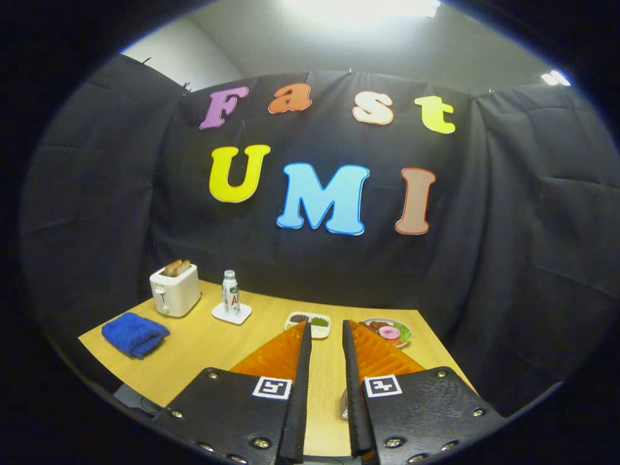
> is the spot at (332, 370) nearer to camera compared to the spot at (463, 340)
Yes.
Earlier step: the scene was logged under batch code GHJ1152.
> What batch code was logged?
GHJ1152
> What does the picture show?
A gripper reaches over a wooden table holding several household items, in front of a black curtain with colorful letters on it.
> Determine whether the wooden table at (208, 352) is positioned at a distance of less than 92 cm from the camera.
Yes.
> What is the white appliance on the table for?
Toasting bread
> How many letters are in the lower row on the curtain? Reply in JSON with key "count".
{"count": 3}
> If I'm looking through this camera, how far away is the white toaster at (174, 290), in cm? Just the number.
59.3
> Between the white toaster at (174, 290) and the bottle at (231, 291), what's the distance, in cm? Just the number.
20.9
